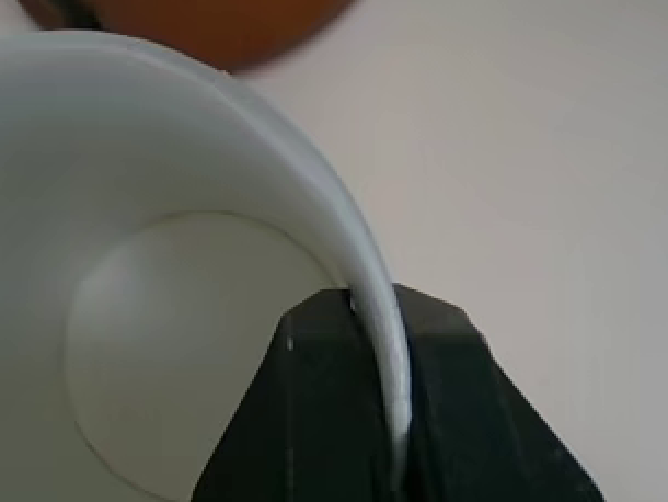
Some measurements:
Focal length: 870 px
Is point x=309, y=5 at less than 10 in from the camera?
yes
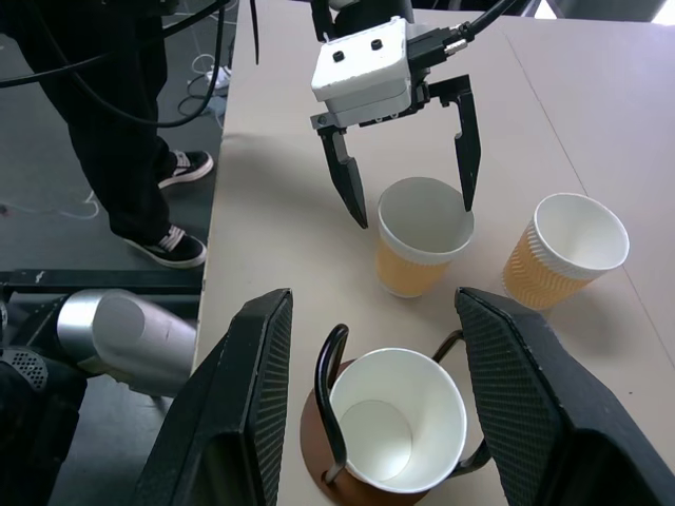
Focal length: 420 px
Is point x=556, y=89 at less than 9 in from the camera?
no
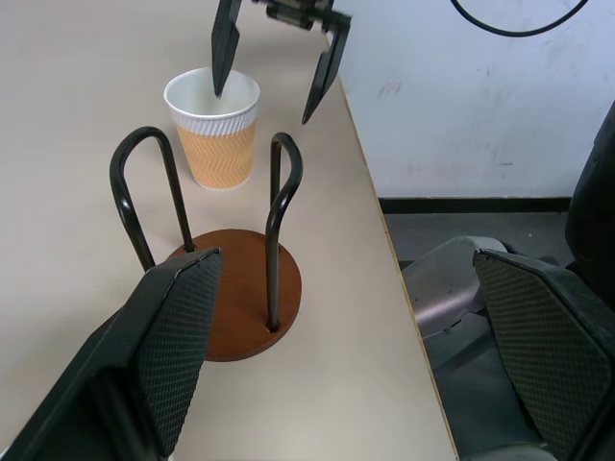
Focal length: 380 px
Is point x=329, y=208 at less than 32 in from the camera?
yes
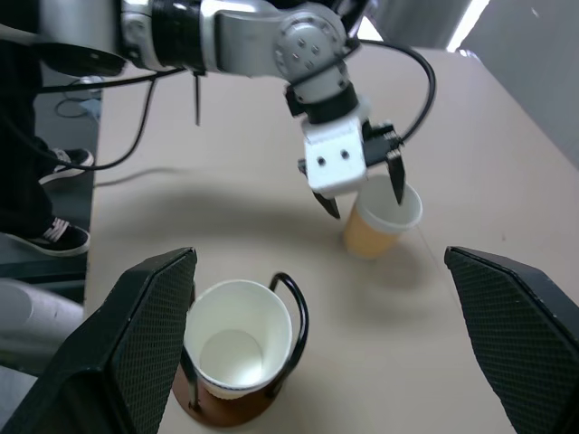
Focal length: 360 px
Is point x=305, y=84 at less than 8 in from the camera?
no
